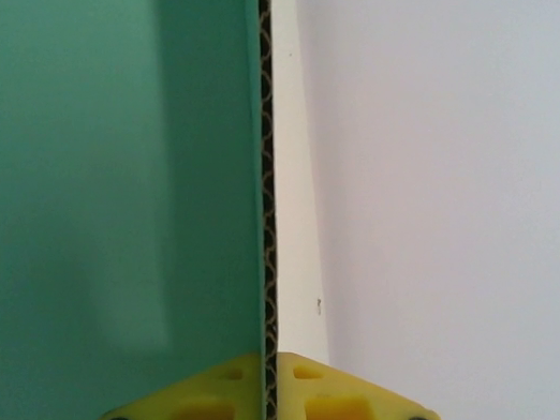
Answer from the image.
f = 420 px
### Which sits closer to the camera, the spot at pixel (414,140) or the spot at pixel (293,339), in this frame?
The spot at pixel (293,339)

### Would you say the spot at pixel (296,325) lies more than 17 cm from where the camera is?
Yes

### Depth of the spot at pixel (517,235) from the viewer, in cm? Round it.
46 cm

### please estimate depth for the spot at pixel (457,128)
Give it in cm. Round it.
46 cm

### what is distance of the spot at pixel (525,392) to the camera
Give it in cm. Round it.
49 cm

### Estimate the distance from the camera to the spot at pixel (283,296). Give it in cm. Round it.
38 cm

